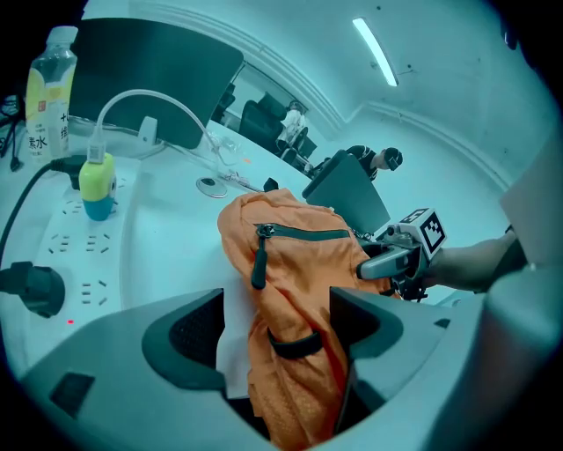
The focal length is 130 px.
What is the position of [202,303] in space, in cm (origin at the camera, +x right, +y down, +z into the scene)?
(-4.4, 4.3, 6.2)

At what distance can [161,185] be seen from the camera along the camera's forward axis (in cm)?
16.8

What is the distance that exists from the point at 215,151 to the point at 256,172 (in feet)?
0.47

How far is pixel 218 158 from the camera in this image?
32.8 cm

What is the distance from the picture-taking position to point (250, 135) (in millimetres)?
1060

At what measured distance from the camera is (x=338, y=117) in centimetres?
237.2

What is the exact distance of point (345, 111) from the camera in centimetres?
227.6

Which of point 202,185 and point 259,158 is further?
point 259,158

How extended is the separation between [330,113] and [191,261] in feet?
11.82

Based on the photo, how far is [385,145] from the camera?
1.88m

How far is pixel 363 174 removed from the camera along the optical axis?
1.472 ft

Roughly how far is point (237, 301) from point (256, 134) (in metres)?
1.35

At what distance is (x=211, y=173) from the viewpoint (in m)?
0.27

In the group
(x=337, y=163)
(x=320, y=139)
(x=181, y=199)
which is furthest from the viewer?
(x=320, y=139)

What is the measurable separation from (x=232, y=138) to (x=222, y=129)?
5.60 inches

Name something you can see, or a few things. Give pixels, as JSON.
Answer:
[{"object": "drink bottle", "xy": [47, 88]}]

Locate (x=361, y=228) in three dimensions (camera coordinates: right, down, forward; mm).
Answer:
(525, 19, 789)

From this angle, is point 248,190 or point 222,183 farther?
point 248,190
